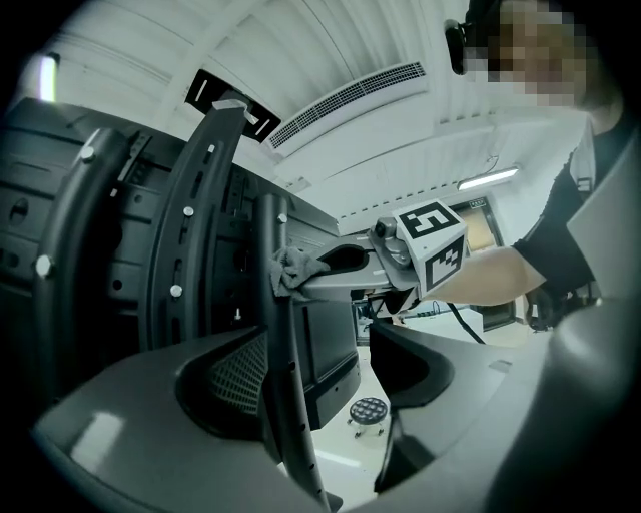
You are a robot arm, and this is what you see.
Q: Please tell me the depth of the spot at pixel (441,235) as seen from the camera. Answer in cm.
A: Roughly 11.9cm.
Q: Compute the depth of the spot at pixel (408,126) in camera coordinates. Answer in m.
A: Roughly 1.013m.
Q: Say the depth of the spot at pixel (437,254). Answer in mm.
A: Roughly 119mm.
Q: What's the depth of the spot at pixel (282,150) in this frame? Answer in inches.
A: Roughly 48.7in.
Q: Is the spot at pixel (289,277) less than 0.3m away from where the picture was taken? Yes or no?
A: Yes.
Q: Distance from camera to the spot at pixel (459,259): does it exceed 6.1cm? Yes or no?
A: Yes.
